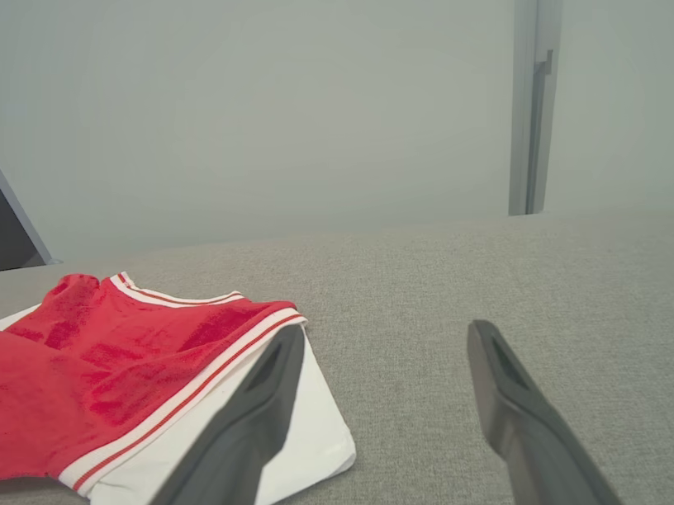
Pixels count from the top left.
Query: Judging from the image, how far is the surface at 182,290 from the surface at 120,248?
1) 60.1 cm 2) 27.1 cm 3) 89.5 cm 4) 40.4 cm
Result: 1
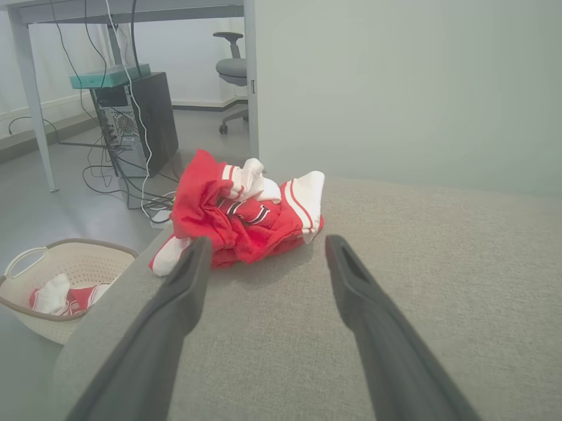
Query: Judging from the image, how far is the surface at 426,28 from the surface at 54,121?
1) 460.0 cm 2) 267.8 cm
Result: 2
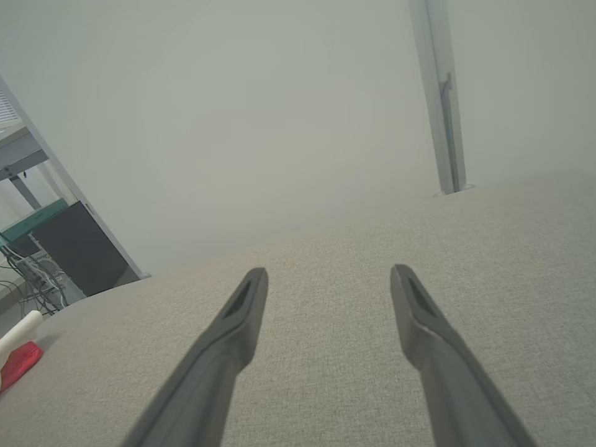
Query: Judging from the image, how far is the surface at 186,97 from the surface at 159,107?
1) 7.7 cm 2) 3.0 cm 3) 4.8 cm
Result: 1
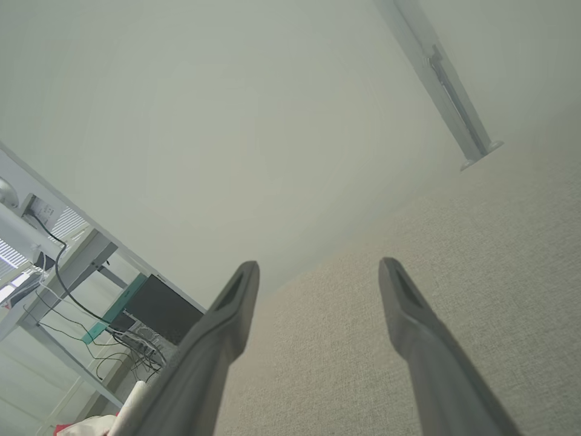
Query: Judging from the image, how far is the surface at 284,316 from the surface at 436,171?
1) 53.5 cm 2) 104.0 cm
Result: 1
